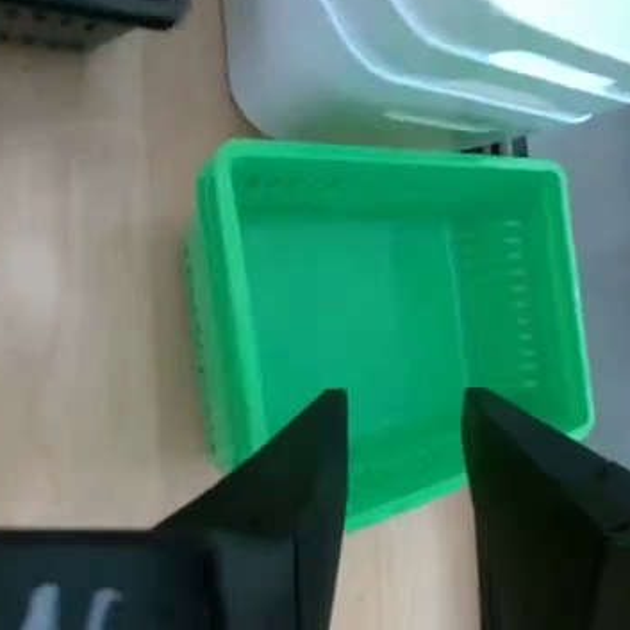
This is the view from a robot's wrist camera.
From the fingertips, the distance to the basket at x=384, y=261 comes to 145 millimeters.
